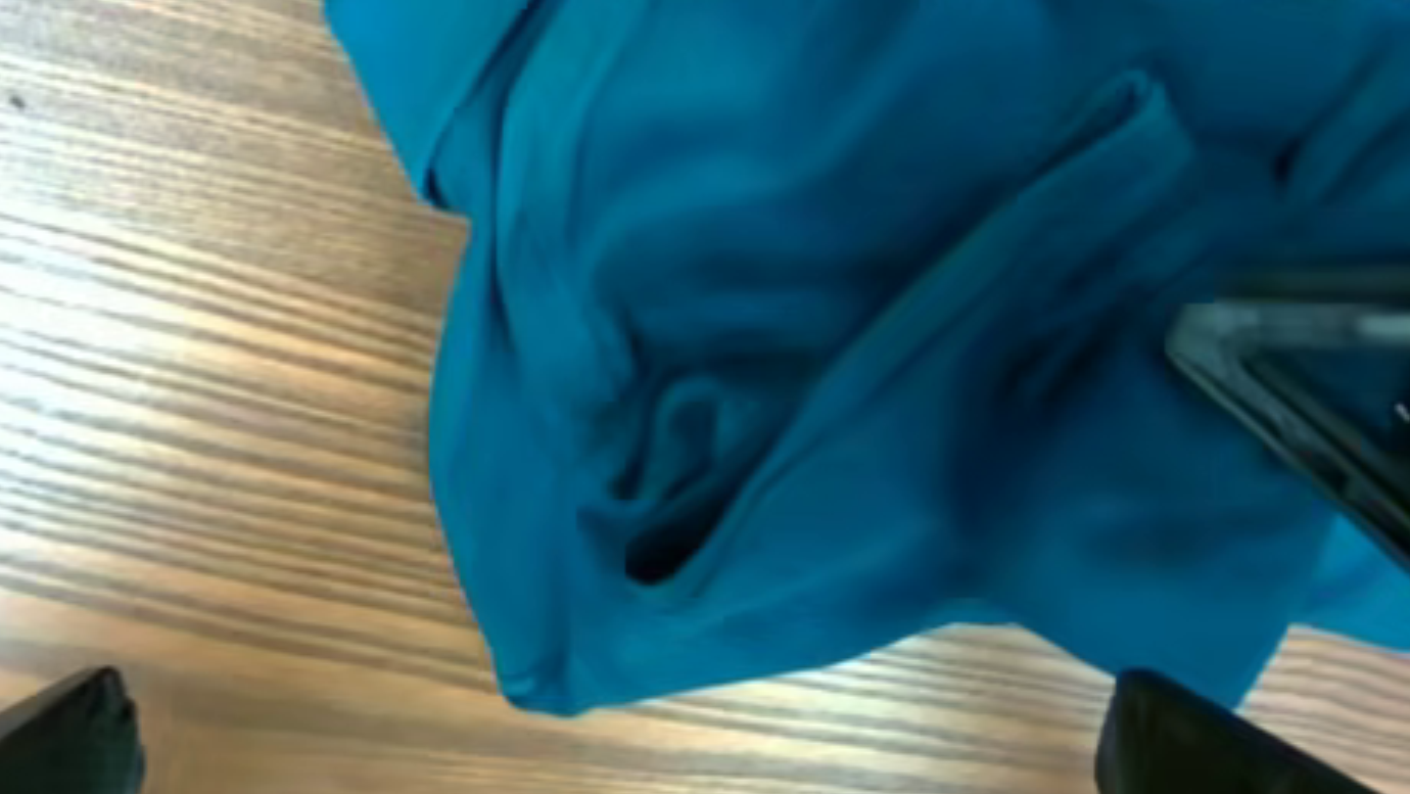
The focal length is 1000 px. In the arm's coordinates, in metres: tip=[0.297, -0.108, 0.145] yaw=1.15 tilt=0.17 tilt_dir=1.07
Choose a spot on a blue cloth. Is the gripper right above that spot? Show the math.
Blue cloth: at (865, 105)
Going straight down, the gripper lands at: (523, 253)
Error right in the picture ≈ 0.071 m
Error up in the picture ≈ 0.030 m
Picture right, in the arm's axes = (cos(yaw), sin(yaw)) = (cos(1.15), sin(1.15)) = (0.408, 0.913)
Picture up, in the arm's axes = (-sin(yaw), cos(yaw)) = (-0.913, 0.408)
Move = error right × picture right + error up × picture up = 0.071 × (0.408, 0.913) + 0.030 × (-0.913, 0.408) = (0.002, 0.077) m
Target = tip + move = (0.297, -0.108) + (0.002, 0.077) = (0.299, -0.031) m
Length of the move = √(0.002² + 0.077²) = 0.077 m
Lined up (within 0.02 m)? 0.077 ≥ 0.02, so no
